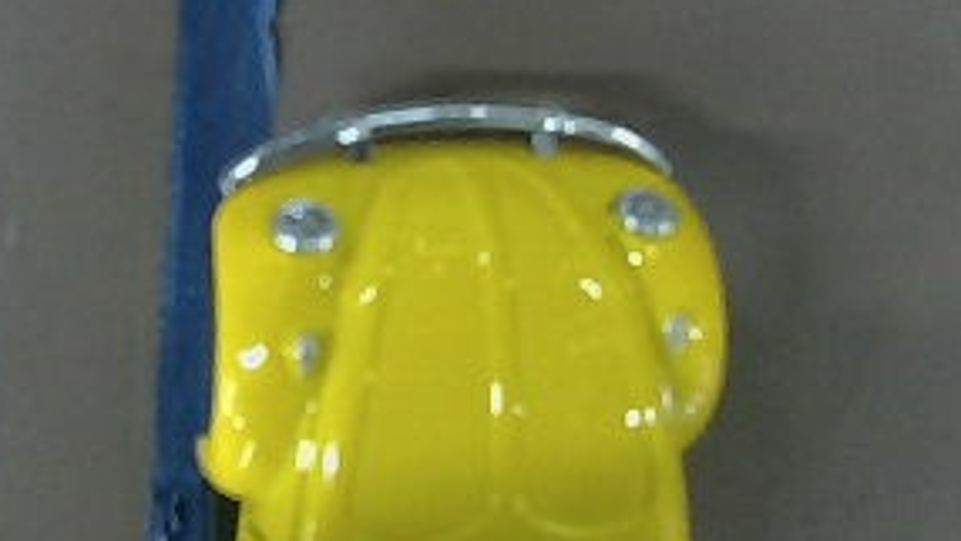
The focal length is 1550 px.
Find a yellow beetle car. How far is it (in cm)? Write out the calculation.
Location: (472, 330)
Endpoints: (240, 527), (687, 527)
Size in pixels = 687 − 240 = 447 px
True size ≈ 3.8 cm
Depth = focal length × true size / size in pixels = 1550 × 3.8 / 447 = 13.2 cm
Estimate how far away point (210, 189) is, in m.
0.156
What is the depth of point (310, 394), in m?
0.133
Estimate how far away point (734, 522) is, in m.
0.167
